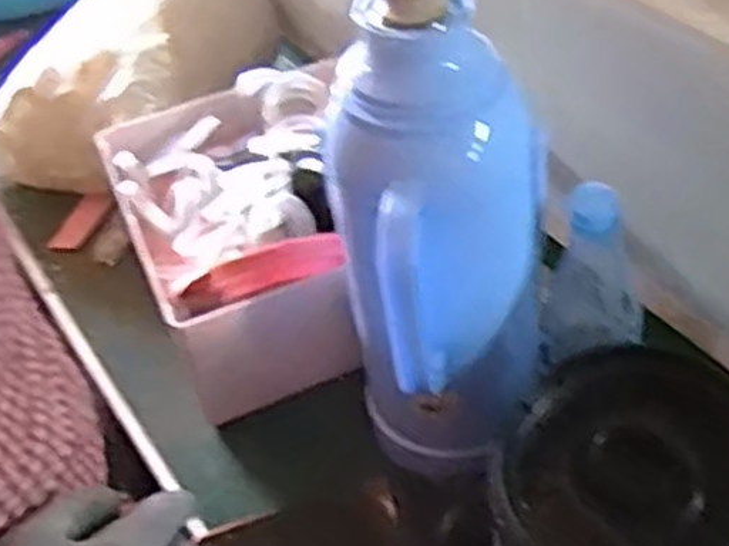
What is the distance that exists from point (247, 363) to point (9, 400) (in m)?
0.310

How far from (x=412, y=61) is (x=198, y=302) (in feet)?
0.988

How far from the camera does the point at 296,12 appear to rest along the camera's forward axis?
117.1 cm

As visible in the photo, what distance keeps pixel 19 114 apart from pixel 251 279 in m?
0.398

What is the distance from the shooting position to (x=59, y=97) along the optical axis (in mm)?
1016

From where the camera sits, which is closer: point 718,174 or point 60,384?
point 60,384

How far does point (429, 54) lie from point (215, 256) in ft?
1.031

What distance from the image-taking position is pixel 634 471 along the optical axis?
21.31 inches

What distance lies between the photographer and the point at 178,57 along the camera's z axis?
1.049m

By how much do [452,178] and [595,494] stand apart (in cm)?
19.9

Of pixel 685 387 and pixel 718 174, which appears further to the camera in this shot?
pixel 718 174

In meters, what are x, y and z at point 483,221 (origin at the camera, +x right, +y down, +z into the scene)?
(0.075, -0.033, 0.624)

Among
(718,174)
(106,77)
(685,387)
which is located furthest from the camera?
(106,77)

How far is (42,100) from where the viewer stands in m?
1.022

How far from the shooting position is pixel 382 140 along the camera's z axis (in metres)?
0.586

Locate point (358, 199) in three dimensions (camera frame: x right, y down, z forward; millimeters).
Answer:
(-3, -46, 623)

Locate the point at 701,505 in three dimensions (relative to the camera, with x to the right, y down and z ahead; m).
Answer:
(0.176, 0.120, 0.523)

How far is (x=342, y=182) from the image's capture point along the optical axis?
624 millimetres

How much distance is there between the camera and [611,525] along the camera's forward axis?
0.537 m

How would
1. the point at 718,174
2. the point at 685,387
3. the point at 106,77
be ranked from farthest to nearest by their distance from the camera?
the point at 106,77, the point at 718,174, the point at 685,387

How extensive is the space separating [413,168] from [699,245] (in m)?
0.218

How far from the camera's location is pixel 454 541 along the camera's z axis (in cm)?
70.8
